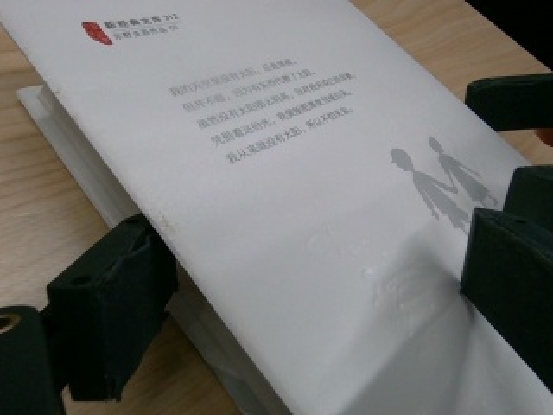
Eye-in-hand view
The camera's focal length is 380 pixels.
I want the one farther from the camera, the spot at <427, 75> or the spot at <0, 194>.

spot at <427, 75>

Find out if the spot at <365, 63> is farther than 4 in from the camera
Answer yes or no.

Yes.

Now determine: the spot at <503, 158> or the spot at <88, 92>, which is farther from the camera?

spot at <503, 158>

depth from camera for the spot at <279, 244>
Use inches. Number only.

3.2

